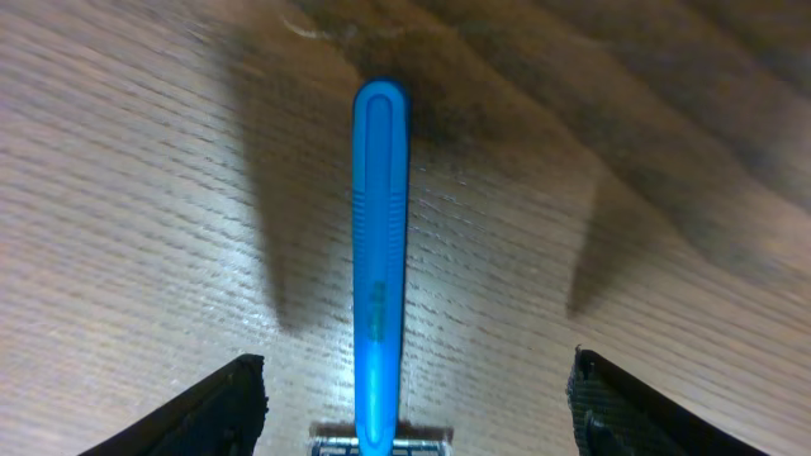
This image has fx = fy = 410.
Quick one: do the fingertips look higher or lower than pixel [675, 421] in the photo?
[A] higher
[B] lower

A

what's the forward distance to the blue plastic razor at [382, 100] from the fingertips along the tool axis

0.5 centimeters

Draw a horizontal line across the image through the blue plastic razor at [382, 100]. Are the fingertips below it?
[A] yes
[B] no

A

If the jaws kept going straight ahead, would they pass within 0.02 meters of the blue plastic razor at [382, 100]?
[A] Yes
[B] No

B

